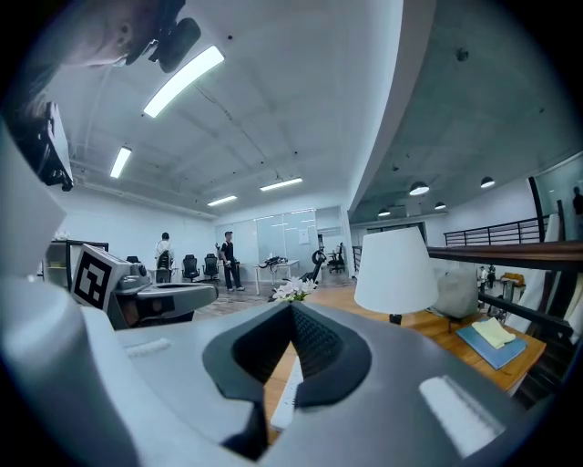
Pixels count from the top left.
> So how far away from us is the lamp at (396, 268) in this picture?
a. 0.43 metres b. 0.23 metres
b. 0.23 metres
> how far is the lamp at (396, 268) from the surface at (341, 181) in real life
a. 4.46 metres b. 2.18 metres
a. 4.46 metres
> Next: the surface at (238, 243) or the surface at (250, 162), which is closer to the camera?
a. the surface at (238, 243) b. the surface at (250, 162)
b. the surface at (250, 162)
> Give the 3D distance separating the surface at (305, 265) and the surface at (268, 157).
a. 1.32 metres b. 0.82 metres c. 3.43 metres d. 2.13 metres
c. 3.43 metres
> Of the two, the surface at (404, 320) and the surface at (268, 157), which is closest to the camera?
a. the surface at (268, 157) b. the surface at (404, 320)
b. the surface at (404, 320)
